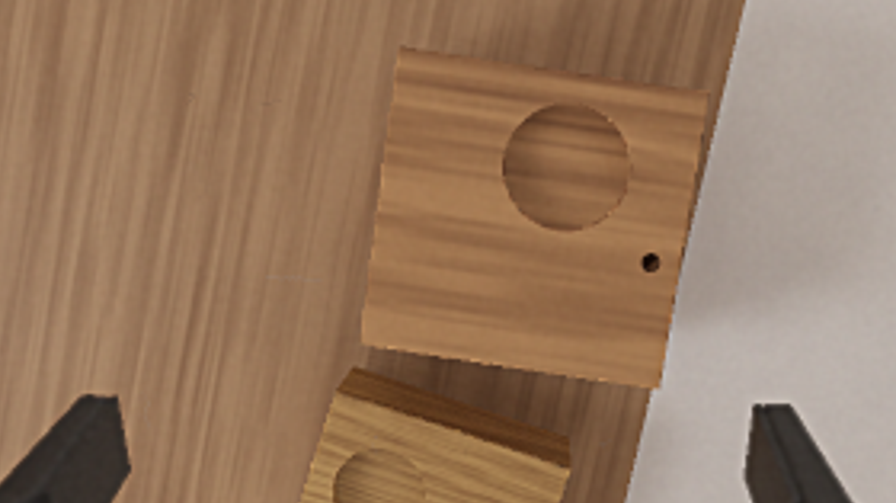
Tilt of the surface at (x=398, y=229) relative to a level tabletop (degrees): 0 degrees
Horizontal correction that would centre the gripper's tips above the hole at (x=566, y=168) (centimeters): 3.5 cm
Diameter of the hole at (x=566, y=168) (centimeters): 3.5 cm
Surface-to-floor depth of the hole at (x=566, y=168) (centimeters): 0.6 cm
